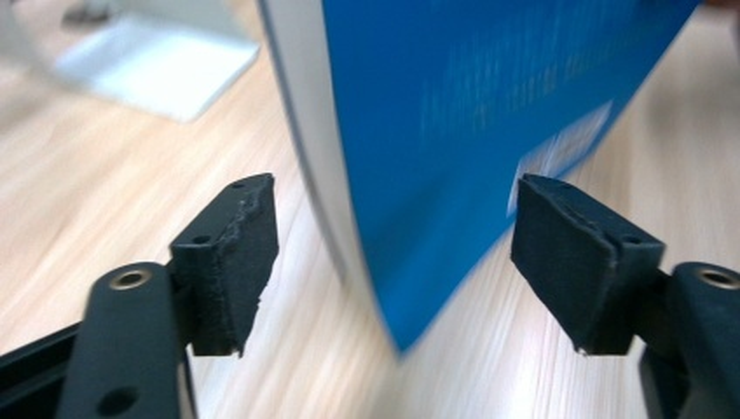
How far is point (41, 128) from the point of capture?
238 mm

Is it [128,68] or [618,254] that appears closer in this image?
[618,254]

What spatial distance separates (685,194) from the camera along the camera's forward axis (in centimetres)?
21.5

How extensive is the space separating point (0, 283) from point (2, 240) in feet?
0.089

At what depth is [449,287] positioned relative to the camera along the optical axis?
0.170 metres

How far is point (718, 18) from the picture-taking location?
1.116 ft

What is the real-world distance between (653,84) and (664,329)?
0.953 ft

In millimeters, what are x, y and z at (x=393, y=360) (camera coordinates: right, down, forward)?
(10, 63, 158)

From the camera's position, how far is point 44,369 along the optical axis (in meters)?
0.063

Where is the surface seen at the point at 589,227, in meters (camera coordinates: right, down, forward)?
(0.045, 0.004, 0.077)

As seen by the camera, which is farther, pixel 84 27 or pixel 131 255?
pixel 84 27

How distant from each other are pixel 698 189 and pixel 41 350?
293 mm

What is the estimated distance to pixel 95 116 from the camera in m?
0.247

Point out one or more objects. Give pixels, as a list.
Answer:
- book (487,131)

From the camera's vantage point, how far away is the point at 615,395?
15.1 cm

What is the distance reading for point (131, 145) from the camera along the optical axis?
231 mm

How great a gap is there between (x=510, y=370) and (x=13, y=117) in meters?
0.327

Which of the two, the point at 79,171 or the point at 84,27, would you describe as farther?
the point at 84,27
